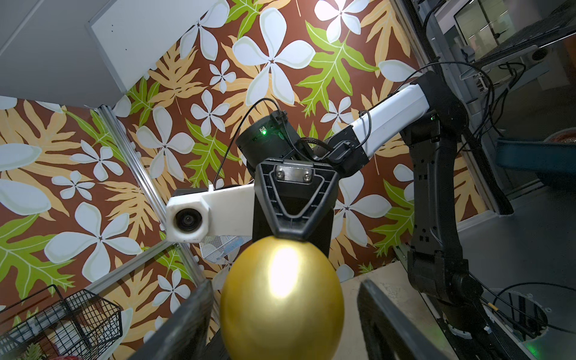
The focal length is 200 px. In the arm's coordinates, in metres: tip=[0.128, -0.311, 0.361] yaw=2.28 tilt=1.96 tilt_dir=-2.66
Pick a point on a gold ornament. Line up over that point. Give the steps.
Gold ornament: pixel (283, 299)
Where the gripper would land: (287, 292)
Offset right in the image: about 0.001 m
Offset up in the image: about -0.016 m
Image right, in the arm's axes = (cos(yaw), sin(yaw)) = (cos(2.28), sin(2.28)) = (-0.651, 0.759)
Image up, in the arm's axes = (-sin(yaw), cos(yaw)) = (-0.759, -0.651)
Move = offset right * image right + offset up * image up = 0.001 * (-0.651, 0.759) + (-0.016) * (-0.759, -0.651) = (0.011, 0.011) m
New position = tip + move = (0.128, -0.311) + (0.011, 0.011) = (0.139, -0.300) m
Distance to move = sqrt(0.011^2 + 0.011^2) = 0.016 m
Lined up to begin with (within 0.02 m)? 0.016 < 0.02, so yes
